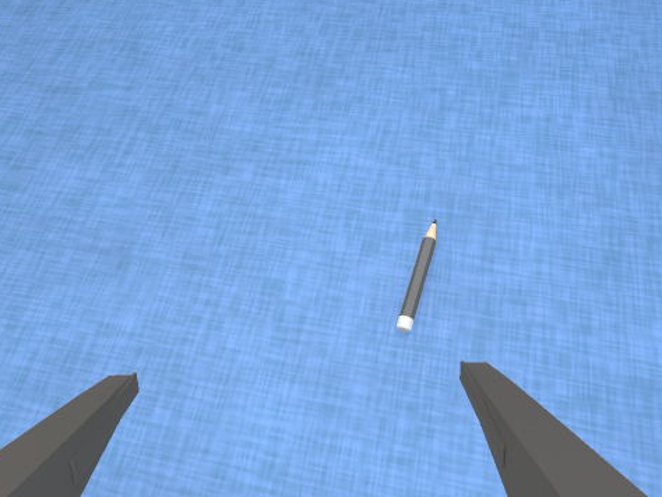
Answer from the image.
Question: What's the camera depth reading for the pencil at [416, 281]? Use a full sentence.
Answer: The pencil at [416, 281] has a depth from the camera of 35.1cm.

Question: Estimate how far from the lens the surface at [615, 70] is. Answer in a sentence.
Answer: The distance between the camera and the surface at [615, 70] comes out to 42.7cm.

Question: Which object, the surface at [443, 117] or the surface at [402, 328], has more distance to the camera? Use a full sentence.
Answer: Comparing the surface at [402, 328] and the surface at [443, 117], the more distant object is the surface at [443, 117].

